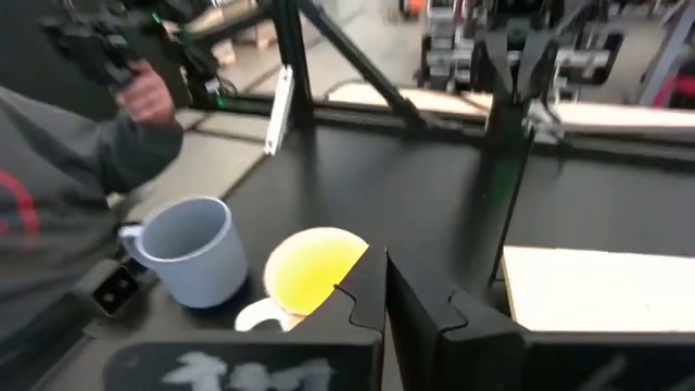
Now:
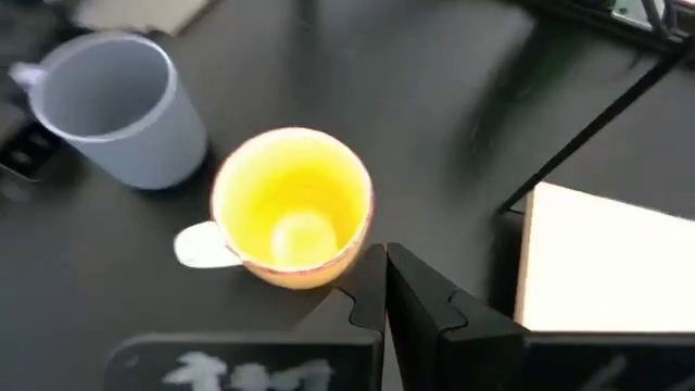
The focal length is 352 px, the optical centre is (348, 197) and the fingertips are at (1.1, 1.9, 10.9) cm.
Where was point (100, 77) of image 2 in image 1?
[177, 226]
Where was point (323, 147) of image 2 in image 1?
[342, 239]
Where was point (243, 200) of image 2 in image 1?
[288, 283]
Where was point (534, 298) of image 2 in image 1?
[523, 318]
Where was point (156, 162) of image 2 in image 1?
[209, 284]
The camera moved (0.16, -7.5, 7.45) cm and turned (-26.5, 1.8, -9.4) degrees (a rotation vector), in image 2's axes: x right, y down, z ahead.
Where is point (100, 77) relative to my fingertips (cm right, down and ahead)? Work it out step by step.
Same point in image 1: (177, 226)
Lens distortion: small
With the camera's turn undone = (177, 226) rotated by (26.5, -1.8, 9.4) degrees = (158, 22)
Disparity in x = 158 - 100 = 58 px
Pixels from centre = 158 - 348 = -190 px
Depth = (focal length * move right - pixels from centre * move ahead) / disparity = (352 * 0.16 - (-190) * 7.45) / 58 = (56.32 - (-1415.5)) / 58 = 1471.82 / 58 = 25.4 cm
Right of the camera ~ -18.1 cm
Down from the camera ~ -8.8 cm
From the fingertips = (right, down, depth) - fingertips = (-18.1, -8.8, 25.4) - (1.1, 1.9, 10.9) = (-19.2, -10.7, 14.5) cm
Would the fingertips close on that exact spot? no
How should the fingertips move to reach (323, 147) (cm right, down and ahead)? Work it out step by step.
Same point in image 1: (342, 239)
Lens distortion: small
With the camera's turn undone = (342, 239) rotated by (26.5, -1.8, 9.4) degrees = (337, 69)
Disparity in y = 69 - 147 = -78 px
Pixels from centre = 69 - 197 = -128 px
Depth = (focal length * move down - pixels from centre * move ahead) / disparity = (352 * (-7.5) - (-128) * 7.45) / (-78) = (-2640 - (-953.6)) / (-78) = -1686.4 / (-78) = 21.6 cm
Right of the camera = (x - centre x) * depth / focal length = (323 - 348) * 21.6 / 352 = -1.5 cm
Down from the camera = (y - centre y) * depth / focal length = (147 - 197) * 21.6 / 352 = -3.1 cm
From the fingertips = (right, down, depth) - fingertips = (-1.5, -3.1, 21.6) - (1.1, 1.9, 10.9) = (-2.6, -5.0, 10.7) cm
Would the fingertips close on that exact spot? no
